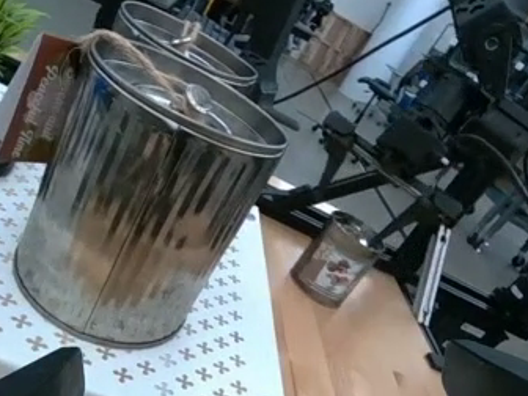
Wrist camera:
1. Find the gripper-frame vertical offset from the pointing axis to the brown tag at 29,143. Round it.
up: 4 centimetres
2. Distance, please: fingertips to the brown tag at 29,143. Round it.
13 centimetres
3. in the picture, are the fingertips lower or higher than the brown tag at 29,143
lower
